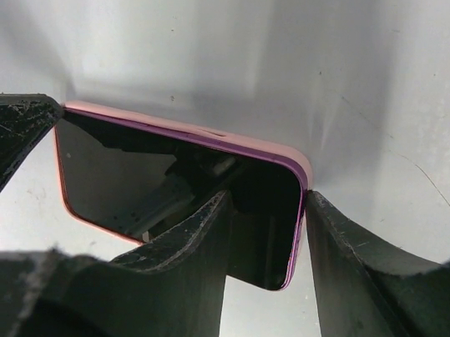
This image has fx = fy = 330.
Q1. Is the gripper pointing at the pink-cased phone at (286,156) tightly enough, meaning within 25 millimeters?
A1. yes

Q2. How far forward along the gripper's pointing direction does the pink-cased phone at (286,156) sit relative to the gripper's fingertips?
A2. About 13 millimeters along the axis.

